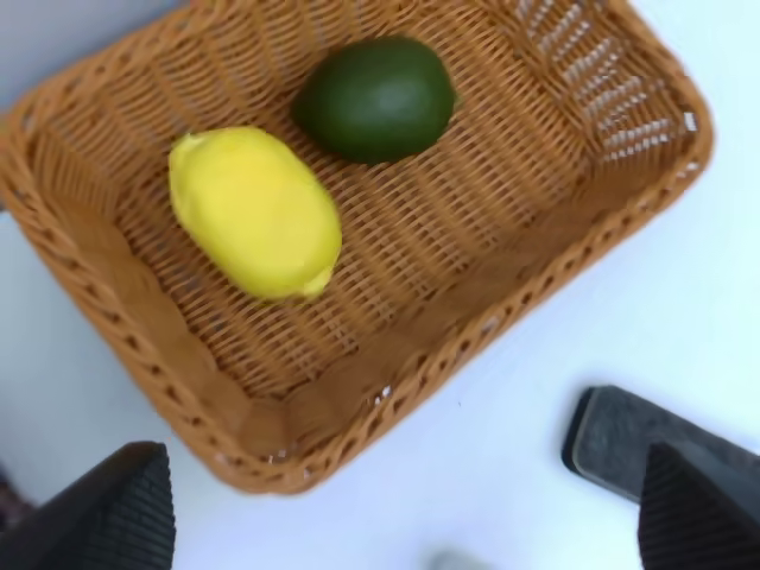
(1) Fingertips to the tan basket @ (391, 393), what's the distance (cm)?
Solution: roughly 17.5 cm
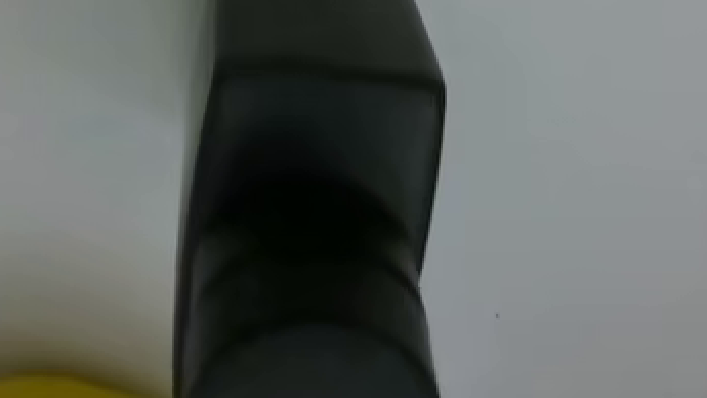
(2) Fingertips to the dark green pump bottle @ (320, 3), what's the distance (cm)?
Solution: roughly 7.2 cm
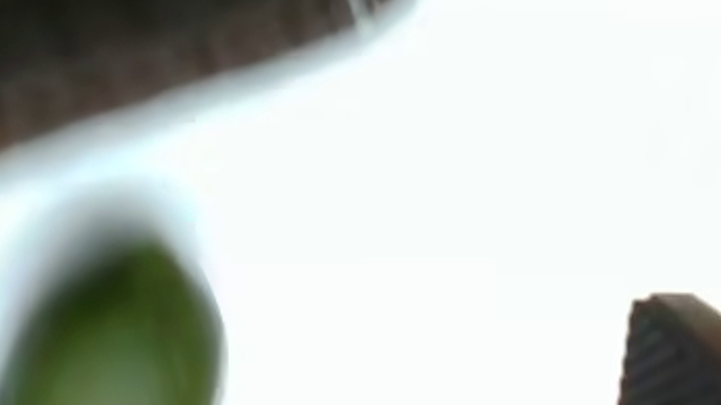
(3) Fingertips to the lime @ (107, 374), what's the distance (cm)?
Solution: roughly 19.6 cm
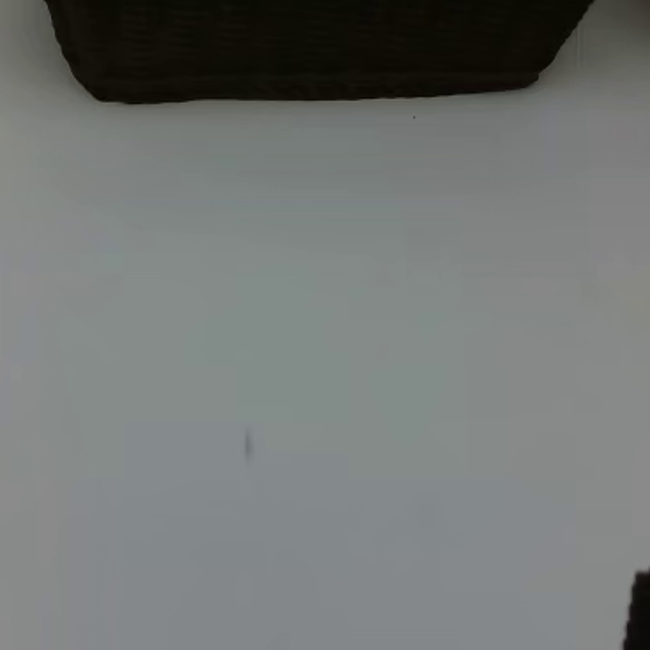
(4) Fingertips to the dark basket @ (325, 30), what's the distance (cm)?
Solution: roughly 41.8 cm
